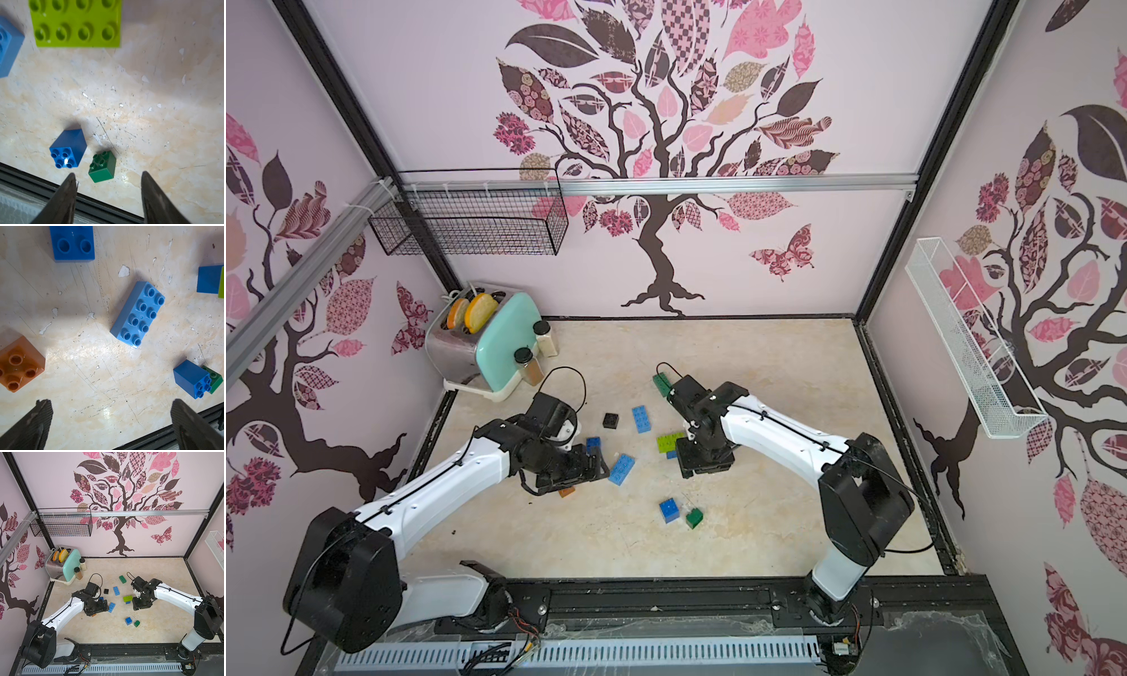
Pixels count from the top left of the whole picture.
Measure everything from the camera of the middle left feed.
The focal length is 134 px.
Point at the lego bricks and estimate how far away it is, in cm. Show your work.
Location: (137, 315)
Endpoints: (124, 305), (152, 321)
Size in the image = √((152 - 124)² + (321 - 305)²) = 32 px
Real size ≈ 3.5 cm
Distance from the camera = focal length · real size / size in the image = 134 · 3.5 / 32 = 14.7 cm
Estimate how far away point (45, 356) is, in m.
0.14
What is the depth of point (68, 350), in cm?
14.3
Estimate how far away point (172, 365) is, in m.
0.22
